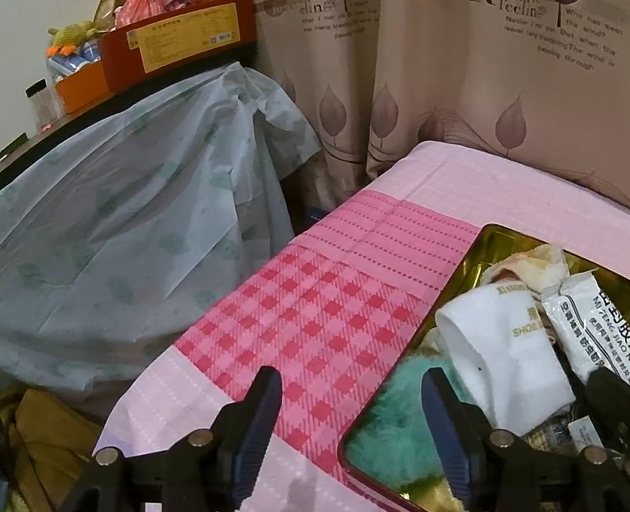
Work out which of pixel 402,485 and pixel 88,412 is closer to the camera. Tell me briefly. Looks like pixel 402,485.
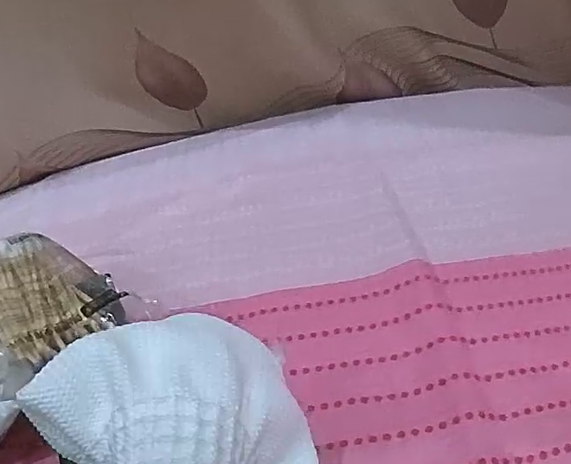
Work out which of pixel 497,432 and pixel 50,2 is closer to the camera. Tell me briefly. Looks like pixel 497,432.
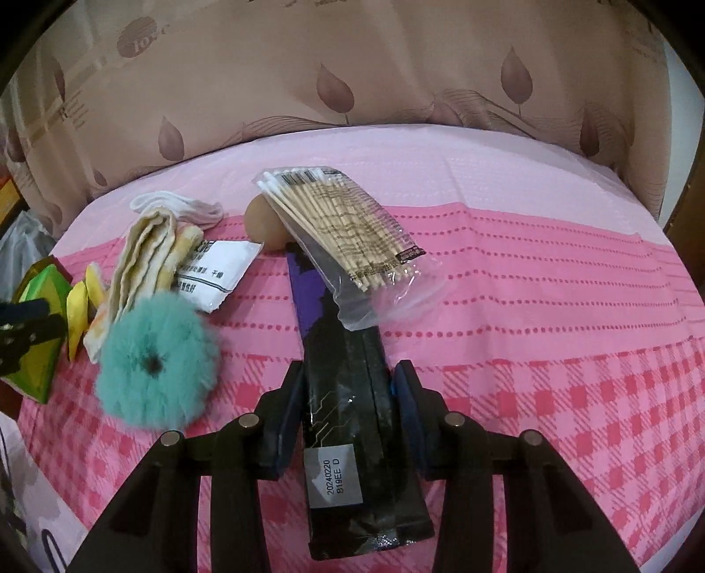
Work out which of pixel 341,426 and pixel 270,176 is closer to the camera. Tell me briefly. Looks like pixel 341,426.
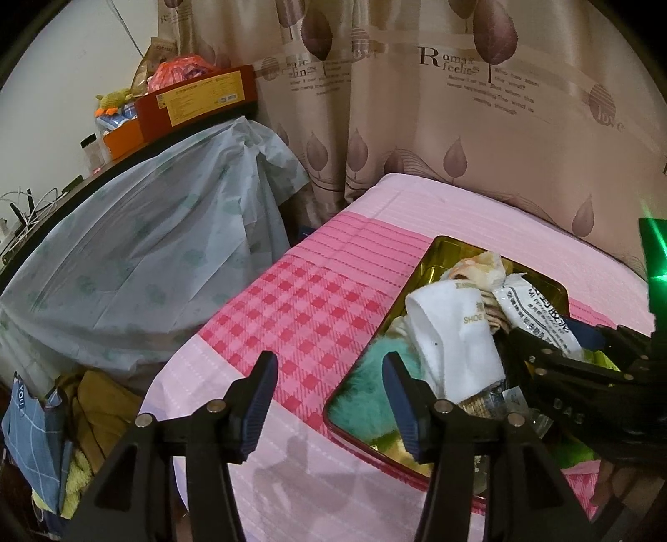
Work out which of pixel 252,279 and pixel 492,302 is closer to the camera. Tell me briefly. Looks like pixel 492,302.
